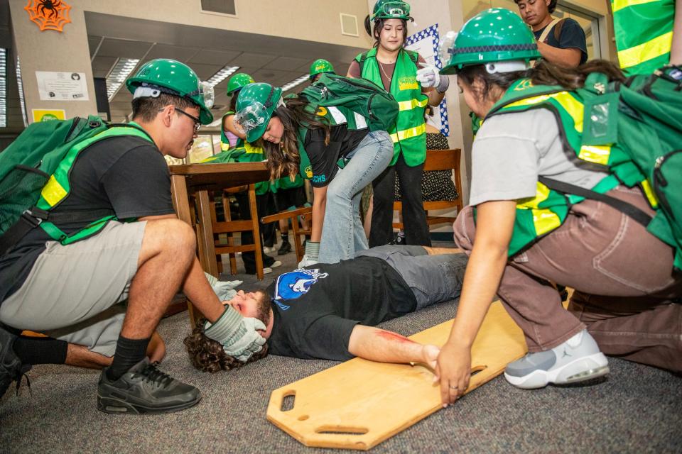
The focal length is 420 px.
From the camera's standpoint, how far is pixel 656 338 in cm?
114

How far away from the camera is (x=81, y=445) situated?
3.83ft

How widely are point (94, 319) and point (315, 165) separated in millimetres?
1217

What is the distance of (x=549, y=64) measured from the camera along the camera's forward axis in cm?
106

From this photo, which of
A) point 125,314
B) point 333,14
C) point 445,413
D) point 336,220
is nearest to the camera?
point 445,413

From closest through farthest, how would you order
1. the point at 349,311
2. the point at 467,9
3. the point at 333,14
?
the point at 349,311
the point at 467,9
the point at 333,14

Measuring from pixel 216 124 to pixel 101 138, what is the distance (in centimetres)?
1176

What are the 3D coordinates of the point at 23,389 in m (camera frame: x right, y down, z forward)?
(-1.23, 0.63, 1.64)

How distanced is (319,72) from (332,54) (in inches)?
85.8

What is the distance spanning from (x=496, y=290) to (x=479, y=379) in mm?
292

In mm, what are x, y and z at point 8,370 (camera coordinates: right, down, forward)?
(-1006, 436, 1281)

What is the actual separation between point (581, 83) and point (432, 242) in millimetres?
3340

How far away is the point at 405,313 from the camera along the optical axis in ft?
6.50

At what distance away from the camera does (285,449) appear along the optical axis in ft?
3.42

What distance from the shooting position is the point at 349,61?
677cm

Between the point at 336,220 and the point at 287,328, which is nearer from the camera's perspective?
the point at 287,328

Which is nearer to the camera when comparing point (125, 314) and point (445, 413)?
point (445, 413)

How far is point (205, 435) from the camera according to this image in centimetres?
115

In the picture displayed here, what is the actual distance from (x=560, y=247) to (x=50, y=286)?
1399 millimetres

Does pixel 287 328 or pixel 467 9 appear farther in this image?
pixel 467 9

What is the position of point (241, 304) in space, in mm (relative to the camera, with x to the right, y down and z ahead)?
(-384, 301, 1640)

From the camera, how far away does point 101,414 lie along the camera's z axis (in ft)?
4.40

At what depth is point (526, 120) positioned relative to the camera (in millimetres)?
940
